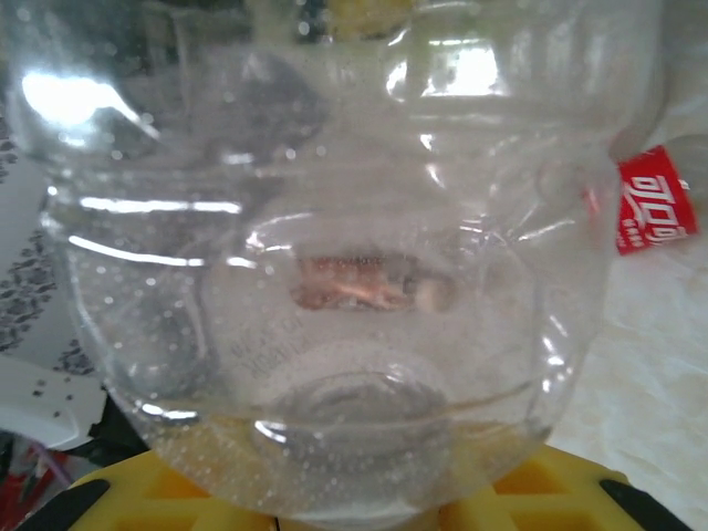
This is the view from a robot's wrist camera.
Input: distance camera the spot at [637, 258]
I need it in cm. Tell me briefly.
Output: Seen from the camera, the spot at [637, 258] lies at a depth of 30.8 cm.
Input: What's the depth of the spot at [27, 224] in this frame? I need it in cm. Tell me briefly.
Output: Measured from the camera, the spot at [27, 224] is 63.6 cm away.
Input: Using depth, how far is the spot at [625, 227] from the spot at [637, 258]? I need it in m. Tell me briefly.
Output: From the spot at [625, 227] to the spot at [637, 258] it is 0.046 m.
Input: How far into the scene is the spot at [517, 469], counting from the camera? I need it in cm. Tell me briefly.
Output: The distance between the lens and the spot at [517, 469] is 7.1 cm.
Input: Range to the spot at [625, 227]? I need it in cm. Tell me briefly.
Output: Relative to the camera, the spot at [625, 227] sits at a depth of 27.7 cm.
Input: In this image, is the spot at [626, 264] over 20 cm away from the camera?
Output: yes
